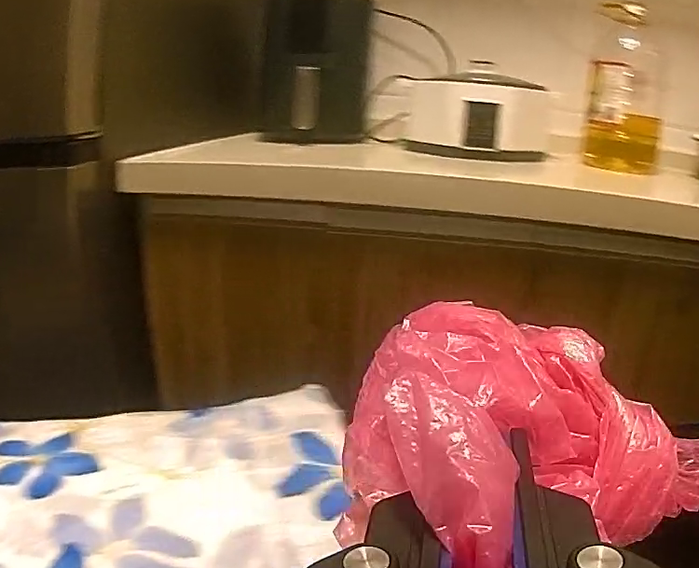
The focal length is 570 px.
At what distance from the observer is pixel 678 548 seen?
0.270 metres

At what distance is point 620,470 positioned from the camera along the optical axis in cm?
11.8

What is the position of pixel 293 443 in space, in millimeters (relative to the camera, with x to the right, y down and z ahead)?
(-48, 124, 444)

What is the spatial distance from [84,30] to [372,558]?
0.834 m

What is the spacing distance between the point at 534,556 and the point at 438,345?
0.058 m

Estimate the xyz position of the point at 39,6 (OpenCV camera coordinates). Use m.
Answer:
(-0.468, -0.389, 0.675)

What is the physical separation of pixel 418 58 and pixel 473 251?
2.066 feet

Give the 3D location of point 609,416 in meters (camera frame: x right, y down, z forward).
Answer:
(0.062, 0.032, 0.127)

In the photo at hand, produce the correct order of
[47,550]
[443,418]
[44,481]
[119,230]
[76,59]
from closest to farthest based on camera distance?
[443,418], [47,550], [44,481], [76,59], [119,230]

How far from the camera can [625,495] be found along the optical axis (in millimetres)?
116

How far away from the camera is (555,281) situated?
75.7cm

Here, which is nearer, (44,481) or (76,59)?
(44,481)

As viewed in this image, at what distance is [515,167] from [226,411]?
0.587 metres

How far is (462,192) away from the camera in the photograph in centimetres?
74.1

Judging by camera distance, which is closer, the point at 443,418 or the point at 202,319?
the point at 443,418

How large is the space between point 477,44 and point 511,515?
1.248 m

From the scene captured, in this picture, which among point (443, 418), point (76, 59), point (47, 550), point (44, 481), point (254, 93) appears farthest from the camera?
point (254, 93)

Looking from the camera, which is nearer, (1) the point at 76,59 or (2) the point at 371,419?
(2) the point at 371,419

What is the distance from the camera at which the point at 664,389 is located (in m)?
0.764

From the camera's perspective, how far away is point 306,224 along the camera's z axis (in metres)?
0.820

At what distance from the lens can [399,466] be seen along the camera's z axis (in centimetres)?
10.2

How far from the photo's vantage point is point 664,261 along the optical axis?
71.1 cm

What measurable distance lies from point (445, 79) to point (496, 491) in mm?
952
